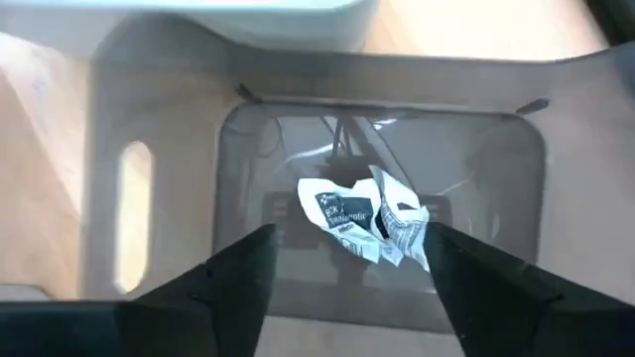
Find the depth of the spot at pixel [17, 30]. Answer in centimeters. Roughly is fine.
About 13 centimetres
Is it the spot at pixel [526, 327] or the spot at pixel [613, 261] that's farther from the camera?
The spot at pixel [613, 261]
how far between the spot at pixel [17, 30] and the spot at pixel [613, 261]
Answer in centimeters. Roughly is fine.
About 29 centimetres
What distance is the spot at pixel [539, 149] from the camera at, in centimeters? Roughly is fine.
About 17 centimetres
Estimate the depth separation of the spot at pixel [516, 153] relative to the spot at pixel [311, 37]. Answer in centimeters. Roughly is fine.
About 5 centimetres
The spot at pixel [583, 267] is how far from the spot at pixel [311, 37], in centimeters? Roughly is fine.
About 17 centimetres
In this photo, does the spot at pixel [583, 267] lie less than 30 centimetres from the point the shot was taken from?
Yep
